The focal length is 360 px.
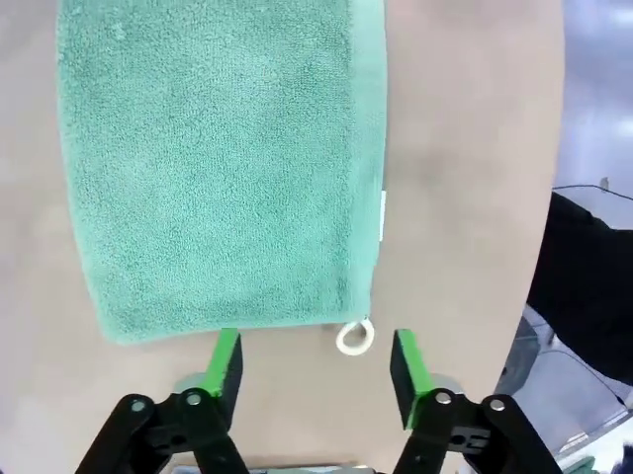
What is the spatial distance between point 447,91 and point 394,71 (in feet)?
0.116

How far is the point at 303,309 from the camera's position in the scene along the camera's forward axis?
0.735 ft

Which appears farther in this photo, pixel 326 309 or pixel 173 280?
pixel 326 309

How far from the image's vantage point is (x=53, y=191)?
0.568 feet

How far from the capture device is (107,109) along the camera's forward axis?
0.163 m

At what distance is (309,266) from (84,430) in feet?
0.839

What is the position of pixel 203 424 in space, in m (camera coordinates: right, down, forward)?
(-0.030, 0.047, 0.083)

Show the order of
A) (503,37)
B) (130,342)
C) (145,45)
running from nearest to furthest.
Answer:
(145,45) → (503,37) → (130,342)

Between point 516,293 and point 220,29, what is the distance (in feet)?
0.901

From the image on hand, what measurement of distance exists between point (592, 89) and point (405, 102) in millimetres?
1561

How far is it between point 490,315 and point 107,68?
309 mm

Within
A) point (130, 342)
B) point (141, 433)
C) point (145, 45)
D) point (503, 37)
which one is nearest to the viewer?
point (141, 433)

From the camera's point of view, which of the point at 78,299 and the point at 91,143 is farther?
the point at 78,299

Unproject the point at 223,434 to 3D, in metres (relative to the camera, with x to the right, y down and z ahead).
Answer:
(-0.024, 0.049, 0.080)

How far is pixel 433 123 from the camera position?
0.196 meters

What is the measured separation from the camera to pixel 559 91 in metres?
0.199

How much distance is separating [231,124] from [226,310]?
0.366 ft

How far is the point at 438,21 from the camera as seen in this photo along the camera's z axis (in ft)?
0.568

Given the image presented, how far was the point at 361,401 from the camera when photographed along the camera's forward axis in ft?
0.868

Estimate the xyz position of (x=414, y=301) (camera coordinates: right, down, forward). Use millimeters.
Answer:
(66, 40, 238)

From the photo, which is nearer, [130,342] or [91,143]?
[91,143]

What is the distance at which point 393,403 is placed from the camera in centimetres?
27.2

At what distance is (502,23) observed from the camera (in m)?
0.177
